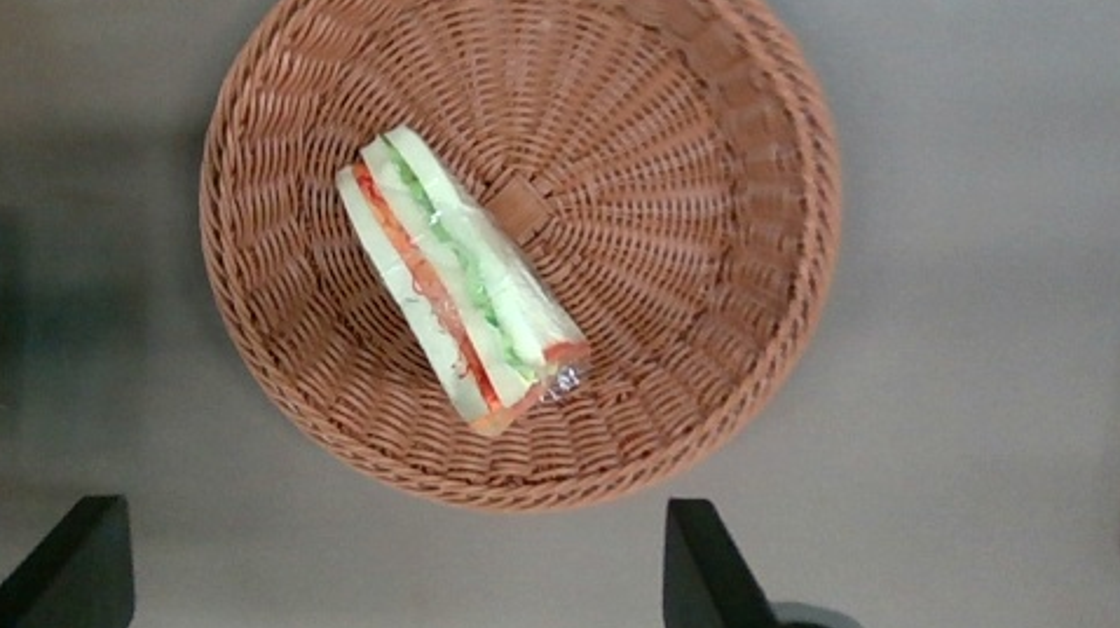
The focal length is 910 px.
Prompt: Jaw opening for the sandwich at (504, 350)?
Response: Around 5.6 centimetres.

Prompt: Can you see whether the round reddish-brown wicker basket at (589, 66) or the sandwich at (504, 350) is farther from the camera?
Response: The round reddish-brown wicker basket.

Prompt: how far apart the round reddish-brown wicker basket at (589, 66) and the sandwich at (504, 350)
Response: Around 15.1 centimetres.

